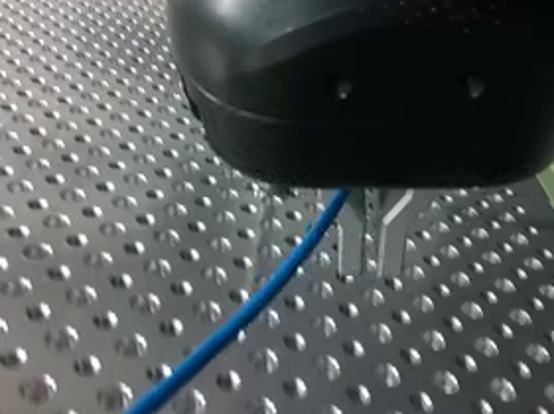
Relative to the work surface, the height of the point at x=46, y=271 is 0.0 inches.
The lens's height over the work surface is 5.3 inches.
